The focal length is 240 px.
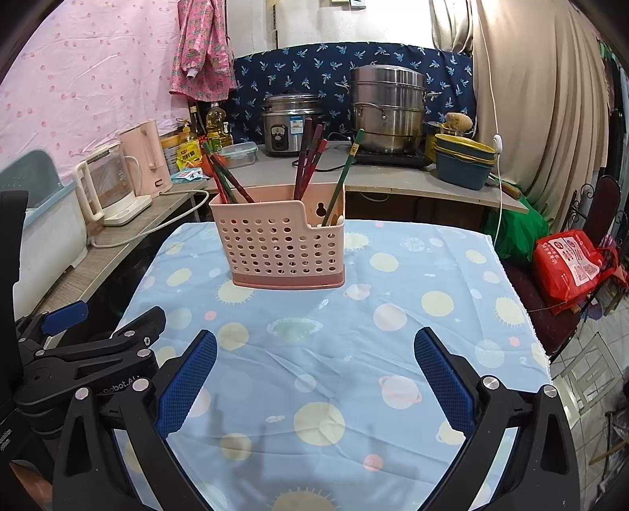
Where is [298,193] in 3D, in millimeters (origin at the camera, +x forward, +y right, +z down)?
(331, -22, -86)

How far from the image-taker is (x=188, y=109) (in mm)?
953

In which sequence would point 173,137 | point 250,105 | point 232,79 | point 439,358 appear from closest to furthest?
point 439,358
point 173,137
point 232,79
point 250,105

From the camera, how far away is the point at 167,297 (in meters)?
0.372

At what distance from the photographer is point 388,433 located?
0.630ft

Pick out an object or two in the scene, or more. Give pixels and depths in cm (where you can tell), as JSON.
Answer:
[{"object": "pink perforated utensil holder", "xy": [281, 246], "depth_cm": 33.5}, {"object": "red bag", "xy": [572, 264]}]

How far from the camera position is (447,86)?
79.1cm

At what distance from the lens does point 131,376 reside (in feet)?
0.253

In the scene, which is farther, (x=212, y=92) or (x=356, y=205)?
(x=212, y=92)

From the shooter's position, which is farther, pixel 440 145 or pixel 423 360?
pixel 440 145

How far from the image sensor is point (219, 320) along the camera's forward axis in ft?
1.084

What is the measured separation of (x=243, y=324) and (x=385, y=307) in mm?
201

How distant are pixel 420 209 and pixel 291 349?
68.1cm

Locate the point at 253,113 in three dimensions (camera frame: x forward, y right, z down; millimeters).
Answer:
(1089, -313, -737)

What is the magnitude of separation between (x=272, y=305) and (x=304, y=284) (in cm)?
5.8

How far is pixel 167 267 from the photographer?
0.443 m

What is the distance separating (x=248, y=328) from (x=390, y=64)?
3.884 ft

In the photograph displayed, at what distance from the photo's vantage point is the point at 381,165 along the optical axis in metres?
0.801
